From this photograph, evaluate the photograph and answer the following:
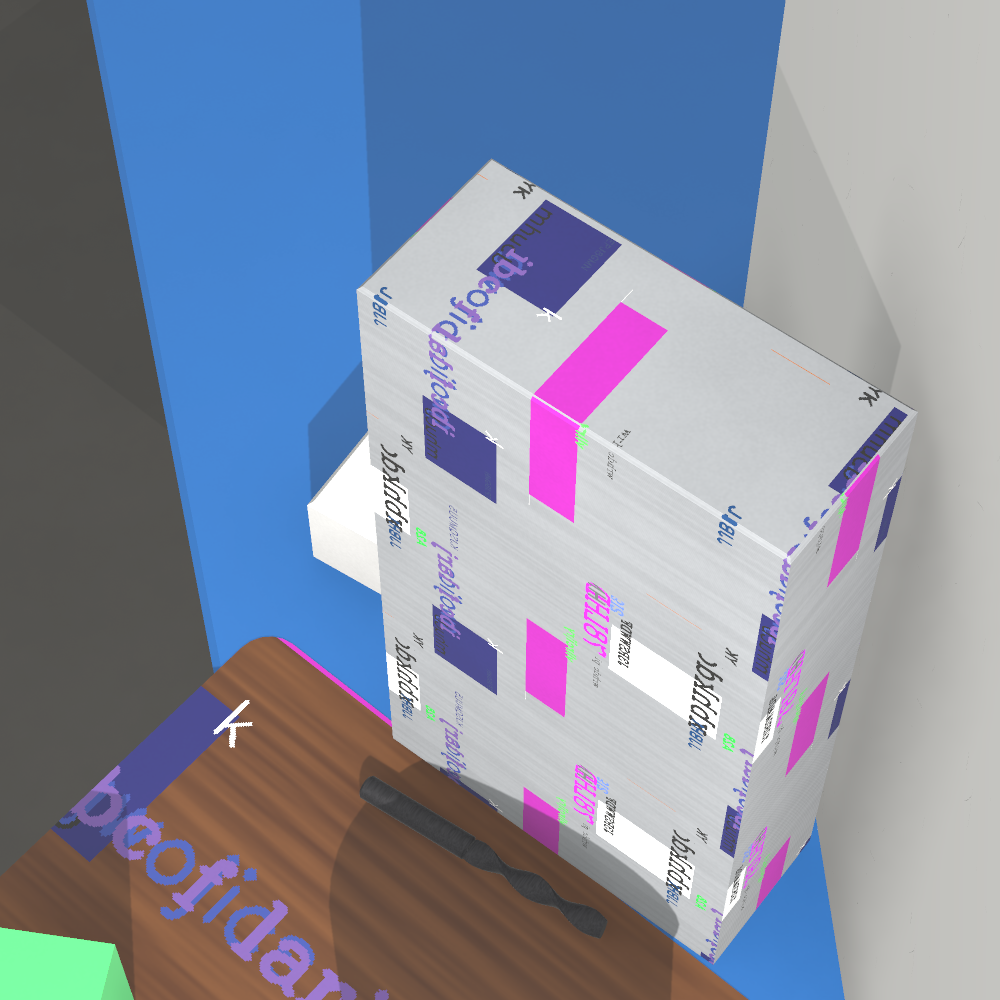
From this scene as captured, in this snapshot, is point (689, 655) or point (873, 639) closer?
point (689, 655)

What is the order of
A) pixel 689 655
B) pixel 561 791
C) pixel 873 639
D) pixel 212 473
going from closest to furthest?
pixel 689 655 → pixel 873 639 → pixel 561 791 → pixel 212 473

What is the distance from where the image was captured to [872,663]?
0.485 meters

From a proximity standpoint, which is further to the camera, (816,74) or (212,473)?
(212,473)

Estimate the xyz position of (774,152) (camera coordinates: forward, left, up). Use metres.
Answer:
(0.567, -0.065, 0.082)

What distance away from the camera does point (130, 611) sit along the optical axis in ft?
4.616

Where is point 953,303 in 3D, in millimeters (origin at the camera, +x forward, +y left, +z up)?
(396, -75, 32)

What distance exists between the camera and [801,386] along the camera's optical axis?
0.418 metres

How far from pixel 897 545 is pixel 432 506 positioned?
0.298 feet

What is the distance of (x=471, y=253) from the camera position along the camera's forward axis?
17.11 inches

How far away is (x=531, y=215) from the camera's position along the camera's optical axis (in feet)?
1.442

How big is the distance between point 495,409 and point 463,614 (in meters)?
0.082

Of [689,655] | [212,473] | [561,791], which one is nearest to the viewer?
[689,655]

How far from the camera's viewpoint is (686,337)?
42.4cm

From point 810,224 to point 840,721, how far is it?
0.109 meters

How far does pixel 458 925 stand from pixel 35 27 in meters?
1.228

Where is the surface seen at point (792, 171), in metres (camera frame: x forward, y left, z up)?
(0.544, -0.066, 0.074)

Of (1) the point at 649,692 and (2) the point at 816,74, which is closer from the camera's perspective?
(1) the point at 649,692

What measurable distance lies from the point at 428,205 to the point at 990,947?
329mm

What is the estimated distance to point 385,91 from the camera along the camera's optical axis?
2.270 feet

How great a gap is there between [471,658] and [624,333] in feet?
0.368

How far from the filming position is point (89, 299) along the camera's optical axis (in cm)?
153.2

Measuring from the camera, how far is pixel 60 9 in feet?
5.482
